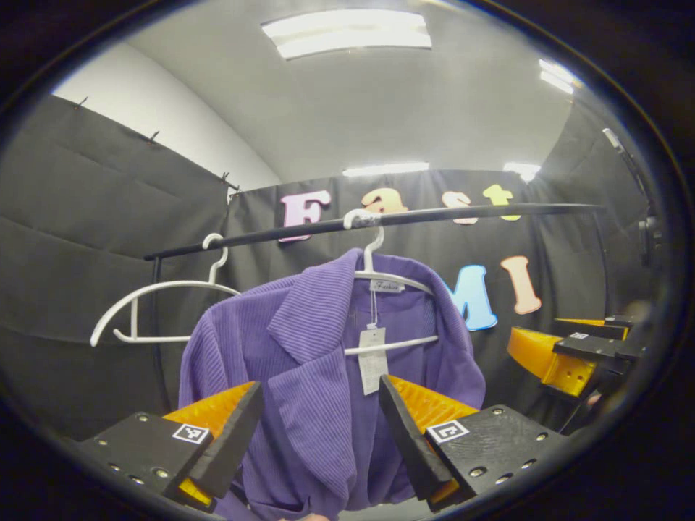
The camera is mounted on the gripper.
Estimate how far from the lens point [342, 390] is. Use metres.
0.176 metres

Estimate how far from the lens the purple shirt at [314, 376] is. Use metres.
0.170 metres

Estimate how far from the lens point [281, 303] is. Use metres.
0.209 metres

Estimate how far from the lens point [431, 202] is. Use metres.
1.046 metres

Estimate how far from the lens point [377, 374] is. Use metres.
0.253 metres

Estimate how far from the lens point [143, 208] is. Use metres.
0.722 metres

